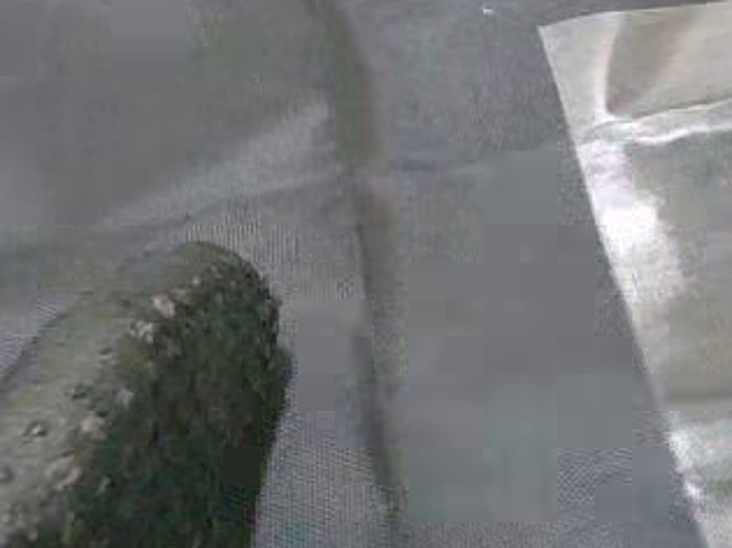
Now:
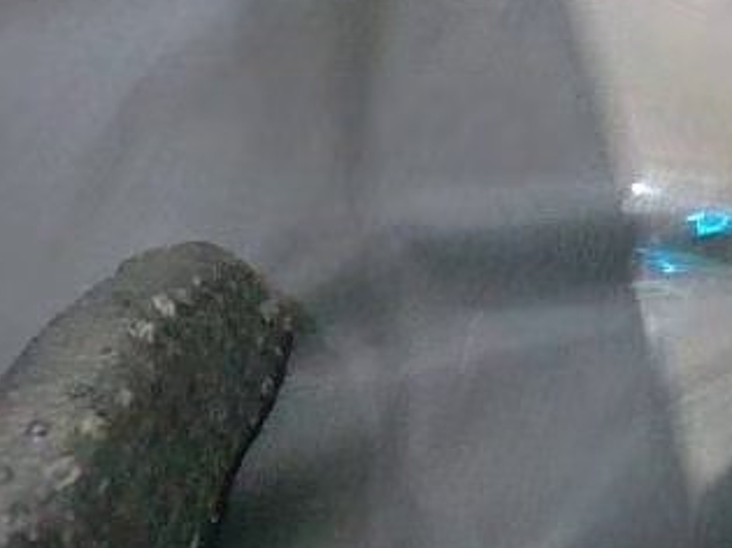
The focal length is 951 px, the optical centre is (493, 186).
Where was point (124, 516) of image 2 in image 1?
on the gripper
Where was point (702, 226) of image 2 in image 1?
moved
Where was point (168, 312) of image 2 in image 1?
on the gripper
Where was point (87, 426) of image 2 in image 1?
on the gripper
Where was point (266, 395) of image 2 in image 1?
on the gripper
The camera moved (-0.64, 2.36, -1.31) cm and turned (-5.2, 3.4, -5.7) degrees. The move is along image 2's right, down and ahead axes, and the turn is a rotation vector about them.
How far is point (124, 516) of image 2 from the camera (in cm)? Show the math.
Match in image 1: it moves with the camera, so can't triangulate
Estimated depth ≈ 6.5 cm
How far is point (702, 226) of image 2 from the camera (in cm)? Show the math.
Match in image 1: it moved, so can't triangulate
Estimated depth ≈ 11.4 cm
